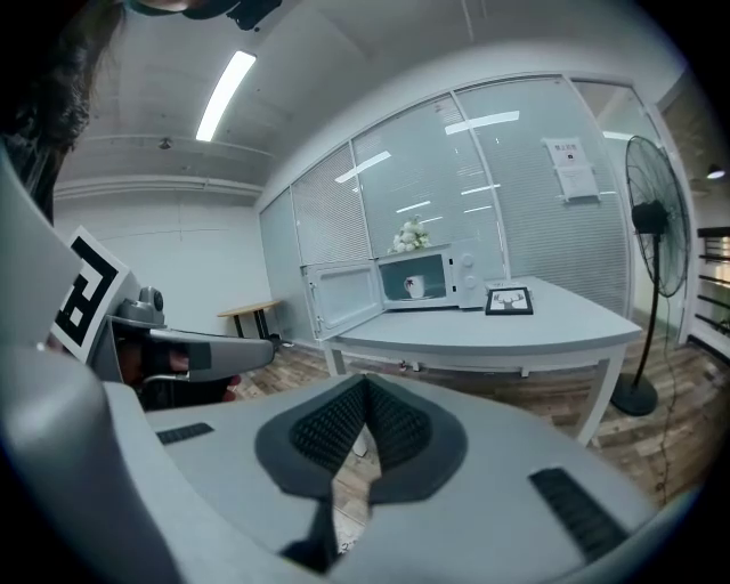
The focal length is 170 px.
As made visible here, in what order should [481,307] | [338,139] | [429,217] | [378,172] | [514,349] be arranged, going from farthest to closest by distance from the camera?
1. [338,139]
2. [378,172]
3. [429,217]
4. [481,307]
5. [514,349]

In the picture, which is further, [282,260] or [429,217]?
[282,260]

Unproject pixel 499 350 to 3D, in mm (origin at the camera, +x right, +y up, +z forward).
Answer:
(299, -135, 316)

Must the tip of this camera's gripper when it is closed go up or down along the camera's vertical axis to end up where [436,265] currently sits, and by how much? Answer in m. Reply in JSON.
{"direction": "up", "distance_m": 0.152}

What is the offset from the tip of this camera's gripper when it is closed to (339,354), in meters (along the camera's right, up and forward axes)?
(-0.099, -0.212, 0.576)

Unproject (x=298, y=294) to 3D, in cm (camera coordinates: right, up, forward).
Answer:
(-95.1, -6.8, 236.3)

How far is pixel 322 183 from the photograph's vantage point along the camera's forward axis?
178.7cm

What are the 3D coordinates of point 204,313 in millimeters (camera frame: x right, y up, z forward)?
(-2411, -347, 2029)

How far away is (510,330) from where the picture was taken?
1.170 ft

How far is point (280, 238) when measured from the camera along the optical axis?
7.939 ft

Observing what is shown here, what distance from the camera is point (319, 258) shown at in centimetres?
198.8

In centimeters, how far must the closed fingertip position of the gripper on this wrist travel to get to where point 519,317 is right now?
54.9

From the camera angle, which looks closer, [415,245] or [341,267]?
[341,267]

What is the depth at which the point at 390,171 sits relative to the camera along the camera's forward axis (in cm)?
133.3

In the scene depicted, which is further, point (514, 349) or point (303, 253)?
point (303, 253)

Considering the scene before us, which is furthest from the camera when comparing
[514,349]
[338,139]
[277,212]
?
[277,212]

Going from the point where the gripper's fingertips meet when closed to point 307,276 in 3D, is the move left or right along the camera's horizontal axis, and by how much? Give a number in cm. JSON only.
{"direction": "left", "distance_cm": 16.6}

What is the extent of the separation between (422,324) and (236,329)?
109.39 inches

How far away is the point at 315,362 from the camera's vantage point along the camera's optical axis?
189.5 cm

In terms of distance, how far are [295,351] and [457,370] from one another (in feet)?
6.74

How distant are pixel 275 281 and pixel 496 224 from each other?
9.722 ft

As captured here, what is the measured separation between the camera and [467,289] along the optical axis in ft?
1.84

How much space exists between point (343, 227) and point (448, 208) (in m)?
1.02

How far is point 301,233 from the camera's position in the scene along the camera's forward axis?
210.7cm

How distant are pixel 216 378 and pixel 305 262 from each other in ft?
7.23

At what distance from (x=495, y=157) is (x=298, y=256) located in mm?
2332

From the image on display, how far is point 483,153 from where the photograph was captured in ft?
2.99
